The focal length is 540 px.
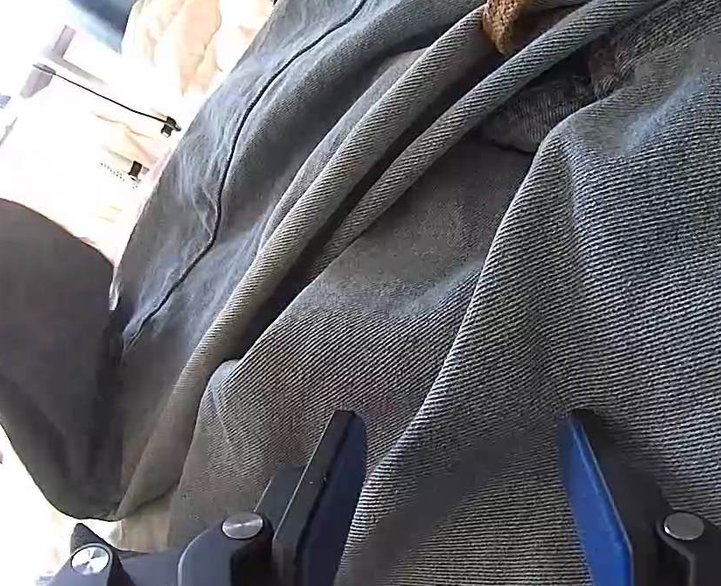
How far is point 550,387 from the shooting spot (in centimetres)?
11.6

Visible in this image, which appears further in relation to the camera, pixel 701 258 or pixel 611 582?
pixel 701 258

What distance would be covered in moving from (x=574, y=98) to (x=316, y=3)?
0.625ft

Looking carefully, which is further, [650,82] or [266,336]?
[266,336]

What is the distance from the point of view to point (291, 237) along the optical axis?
0.599 feet

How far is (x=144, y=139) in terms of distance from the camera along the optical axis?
4.190ft

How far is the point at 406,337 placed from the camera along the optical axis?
14.4cm

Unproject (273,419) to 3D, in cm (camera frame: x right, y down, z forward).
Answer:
(-2.9, 4.0, 16.9)

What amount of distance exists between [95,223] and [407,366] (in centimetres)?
130.9

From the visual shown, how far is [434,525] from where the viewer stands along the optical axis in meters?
0.14

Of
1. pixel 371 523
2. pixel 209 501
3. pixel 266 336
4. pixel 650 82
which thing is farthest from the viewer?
pixel 209 501

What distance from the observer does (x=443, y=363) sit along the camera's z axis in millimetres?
137

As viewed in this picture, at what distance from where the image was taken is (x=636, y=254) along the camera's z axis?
104mm

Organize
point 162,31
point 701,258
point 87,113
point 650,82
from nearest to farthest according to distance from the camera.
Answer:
1. point 701,258
2. point 650,82
3. point 162,31
4. point 87,113

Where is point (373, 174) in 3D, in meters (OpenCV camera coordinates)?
(0.004, -0.038, 0.171)

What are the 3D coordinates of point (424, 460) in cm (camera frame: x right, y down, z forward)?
(1.5, 4.2, 13.1)

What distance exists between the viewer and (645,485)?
0.08 meters

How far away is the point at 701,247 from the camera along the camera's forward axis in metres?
0.10

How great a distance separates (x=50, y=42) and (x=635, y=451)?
153.3cm

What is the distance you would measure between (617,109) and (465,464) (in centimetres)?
9.7

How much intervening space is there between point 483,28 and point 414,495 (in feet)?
0.44

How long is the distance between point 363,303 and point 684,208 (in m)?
0.09

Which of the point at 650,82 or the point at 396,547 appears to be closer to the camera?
the point at 650,82
